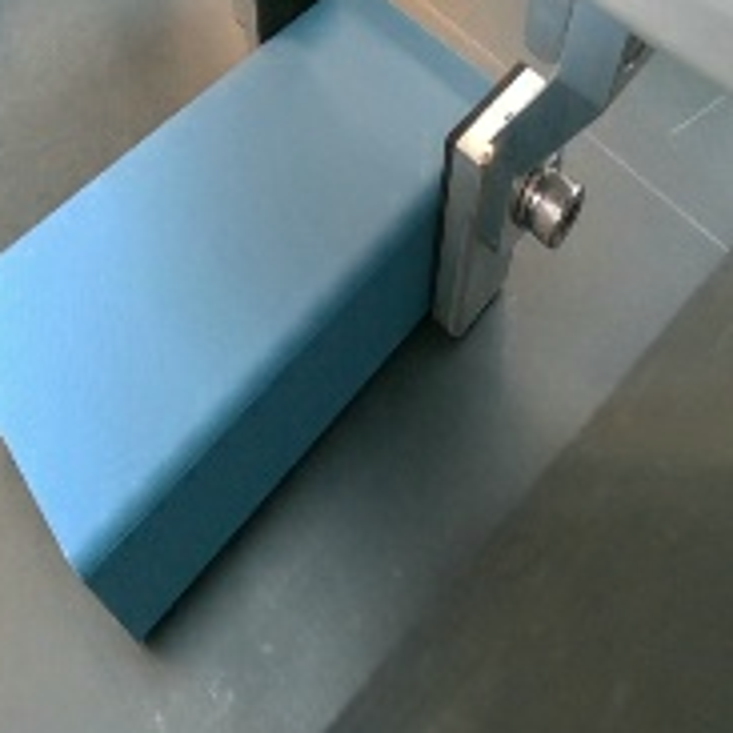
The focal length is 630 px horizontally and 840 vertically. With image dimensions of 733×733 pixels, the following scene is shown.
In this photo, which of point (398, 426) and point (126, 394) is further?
point (398, 426)

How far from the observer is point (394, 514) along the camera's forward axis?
12.2 cm

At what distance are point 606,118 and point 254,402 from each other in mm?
116

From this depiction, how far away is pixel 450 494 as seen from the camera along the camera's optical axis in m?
0.123

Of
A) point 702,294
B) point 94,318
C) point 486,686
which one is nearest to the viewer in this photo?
point 486,686

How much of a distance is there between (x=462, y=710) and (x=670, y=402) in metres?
0.054

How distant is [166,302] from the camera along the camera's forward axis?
110mm

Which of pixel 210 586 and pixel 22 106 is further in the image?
pixel 22 106

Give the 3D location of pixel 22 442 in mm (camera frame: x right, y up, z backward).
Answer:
(-56, -9, -99)

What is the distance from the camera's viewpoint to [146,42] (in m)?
0.183

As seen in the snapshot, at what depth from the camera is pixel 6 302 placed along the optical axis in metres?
0.110

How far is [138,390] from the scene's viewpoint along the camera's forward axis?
0.337 feet

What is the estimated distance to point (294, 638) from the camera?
11.3cm

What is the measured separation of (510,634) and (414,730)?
1.7 cm

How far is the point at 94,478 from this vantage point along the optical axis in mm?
97

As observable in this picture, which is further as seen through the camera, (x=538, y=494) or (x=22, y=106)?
(x=22, y=106)

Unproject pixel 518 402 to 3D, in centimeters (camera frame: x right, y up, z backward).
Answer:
(3.2, -0.5, -13.2)

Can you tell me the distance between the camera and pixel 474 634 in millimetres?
95

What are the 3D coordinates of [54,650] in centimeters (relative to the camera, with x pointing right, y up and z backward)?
(-5.6, -3.8, -11.2)

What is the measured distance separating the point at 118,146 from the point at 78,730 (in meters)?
0.110

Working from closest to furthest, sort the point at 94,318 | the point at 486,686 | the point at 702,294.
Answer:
the point at 486,686 → the point at 94,318 → the point at 702,294

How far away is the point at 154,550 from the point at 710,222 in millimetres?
137

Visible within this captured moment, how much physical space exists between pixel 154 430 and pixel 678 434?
3.31 inches
